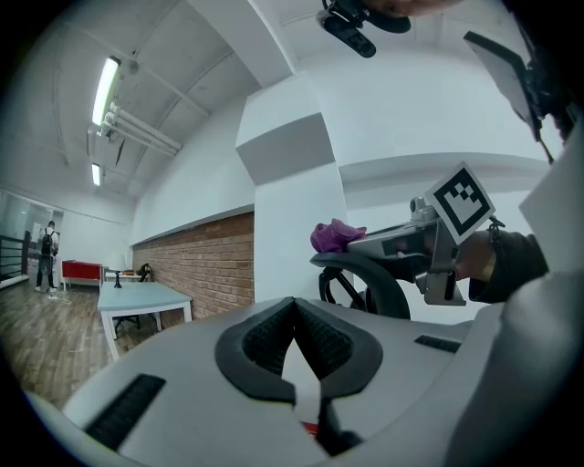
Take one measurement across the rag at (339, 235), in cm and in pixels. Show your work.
Physical span ~ 7.8 cm
Opposite edges: (311, 235), (365, 235)
Span in pixels = 365 - 311 = 54 px
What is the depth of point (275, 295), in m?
0.511
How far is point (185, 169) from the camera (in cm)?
129.6
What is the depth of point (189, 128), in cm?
155.5
